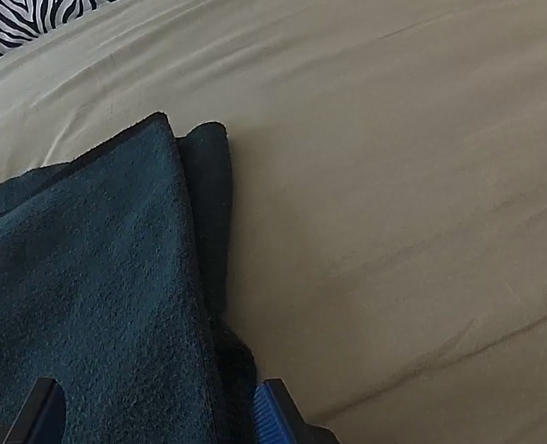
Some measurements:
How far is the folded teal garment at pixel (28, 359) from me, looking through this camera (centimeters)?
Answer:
16.3 cm.
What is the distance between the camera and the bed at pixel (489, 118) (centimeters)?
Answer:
22.2 cm.
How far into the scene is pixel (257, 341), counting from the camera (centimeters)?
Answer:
16.8 cm.
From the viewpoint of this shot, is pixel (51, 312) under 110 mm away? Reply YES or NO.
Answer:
NO.
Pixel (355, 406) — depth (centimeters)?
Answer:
14.2 cm.
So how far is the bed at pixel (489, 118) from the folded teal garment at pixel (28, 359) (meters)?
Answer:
0.266 m.
